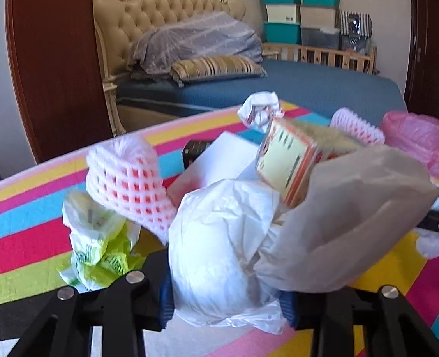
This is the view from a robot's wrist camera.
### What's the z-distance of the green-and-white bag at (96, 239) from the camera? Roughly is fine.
6 inches.

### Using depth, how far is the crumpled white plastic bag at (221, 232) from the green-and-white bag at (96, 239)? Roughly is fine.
4 inches.

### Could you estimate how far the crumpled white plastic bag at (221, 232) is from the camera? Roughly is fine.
3 inches.

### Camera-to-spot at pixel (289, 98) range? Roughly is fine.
40 inches.

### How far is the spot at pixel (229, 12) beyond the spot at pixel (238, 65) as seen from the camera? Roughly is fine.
42 inches.

